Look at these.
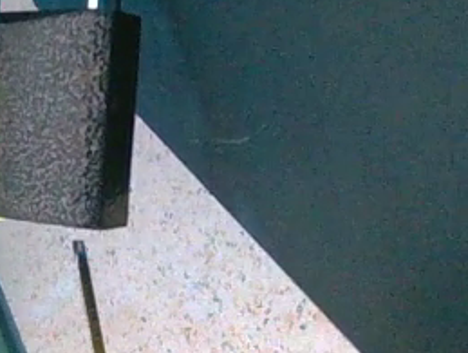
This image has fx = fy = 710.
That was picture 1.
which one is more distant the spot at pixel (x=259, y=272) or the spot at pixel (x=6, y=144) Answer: spot at pixel (x=259, y=272)
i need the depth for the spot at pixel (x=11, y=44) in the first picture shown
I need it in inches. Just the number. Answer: 3.7
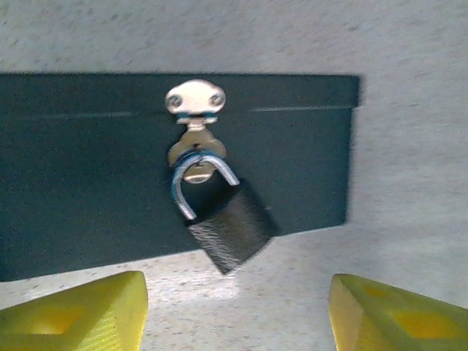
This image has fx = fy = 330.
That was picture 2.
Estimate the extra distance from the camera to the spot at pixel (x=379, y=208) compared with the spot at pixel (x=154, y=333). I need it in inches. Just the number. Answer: 2.3
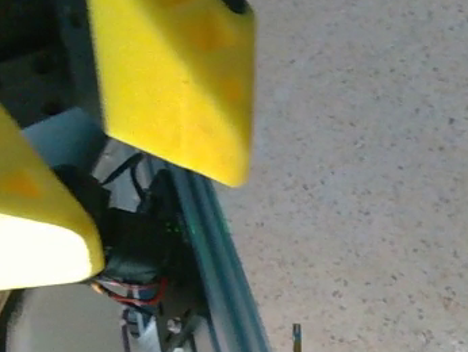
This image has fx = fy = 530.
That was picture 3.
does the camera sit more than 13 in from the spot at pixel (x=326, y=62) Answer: yep
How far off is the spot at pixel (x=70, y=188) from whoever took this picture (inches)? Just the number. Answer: 17.7
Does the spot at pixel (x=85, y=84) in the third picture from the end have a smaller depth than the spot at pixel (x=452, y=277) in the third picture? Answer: yep
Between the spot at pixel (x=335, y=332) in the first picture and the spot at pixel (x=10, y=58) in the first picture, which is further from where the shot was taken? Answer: spot at pixel (x=335, y=332) in the first picture
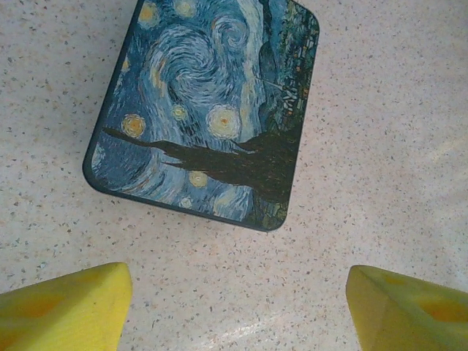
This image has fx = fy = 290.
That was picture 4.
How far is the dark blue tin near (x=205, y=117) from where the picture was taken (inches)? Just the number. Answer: 6.9
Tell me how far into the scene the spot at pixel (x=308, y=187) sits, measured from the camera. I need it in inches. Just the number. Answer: 11.6
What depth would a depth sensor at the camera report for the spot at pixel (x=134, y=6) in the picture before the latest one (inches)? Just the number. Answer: 4.7
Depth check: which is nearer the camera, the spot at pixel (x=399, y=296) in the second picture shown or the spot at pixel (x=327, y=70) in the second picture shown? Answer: spot at pixel (x=399, y=296) in the second picture shown
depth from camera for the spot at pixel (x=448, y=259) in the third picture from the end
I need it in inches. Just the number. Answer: 15.2
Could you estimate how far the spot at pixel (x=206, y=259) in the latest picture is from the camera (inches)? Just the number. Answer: 9.6
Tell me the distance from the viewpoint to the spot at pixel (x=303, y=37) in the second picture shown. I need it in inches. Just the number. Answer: 10.8
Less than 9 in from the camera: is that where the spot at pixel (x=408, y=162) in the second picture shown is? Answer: nope
